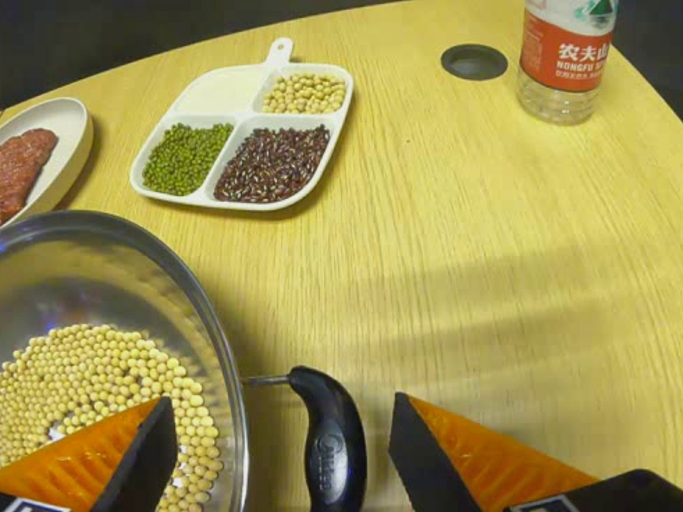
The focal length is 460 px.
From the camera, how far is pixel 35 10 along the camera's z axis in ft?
1.18

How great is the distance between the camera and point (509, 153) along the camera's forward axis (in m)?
0.27

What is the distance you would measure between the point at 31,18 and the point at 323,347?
54.1cm

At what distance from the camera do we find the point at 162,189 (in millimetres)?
298

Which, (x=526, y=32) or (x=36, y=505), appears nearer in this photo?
(x=36, y=505)

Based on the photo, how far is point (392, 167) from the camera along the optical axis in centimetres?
28.1

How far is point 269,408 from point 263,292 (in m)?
0.07

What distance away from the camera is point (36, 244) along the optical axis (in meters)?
0.22

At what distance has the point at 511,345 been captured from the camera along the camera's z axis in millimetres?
207

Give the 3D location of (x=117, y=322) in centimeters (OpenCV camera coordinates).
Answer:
(-13.8, 4.9, 25.1)

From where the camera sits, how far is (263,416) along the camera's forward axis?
21.1cm

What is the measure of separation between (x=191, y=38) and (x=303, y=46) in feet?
0.51

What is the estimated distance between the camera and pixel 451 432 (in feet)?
0.40

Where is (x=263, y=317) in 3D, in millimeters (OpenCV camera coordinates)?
(-42, 39, 242)

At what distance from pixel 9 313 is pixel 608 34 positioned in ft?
1.45

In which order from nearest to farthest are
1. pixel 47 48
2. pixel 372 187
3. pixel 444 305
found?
1. pixel 444 305
2. pixel 372 187
3. pixel 47 48

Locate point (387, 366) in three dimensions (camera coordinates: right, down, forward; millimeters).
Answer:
(24, 62, 214)

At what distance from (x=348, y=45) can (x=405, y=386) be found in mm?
338

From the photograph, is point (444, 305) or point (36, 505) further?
point (444, 305)

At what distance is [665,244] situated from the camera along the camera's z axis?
0.21 m

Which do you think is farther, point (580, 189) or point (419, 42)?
point (419, 42)

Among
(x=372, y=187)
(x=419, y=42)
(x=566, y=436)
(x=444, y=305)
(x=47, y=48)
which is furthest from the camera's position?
(x=47, y=48)

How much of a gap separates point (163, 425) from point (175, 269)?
85 mm
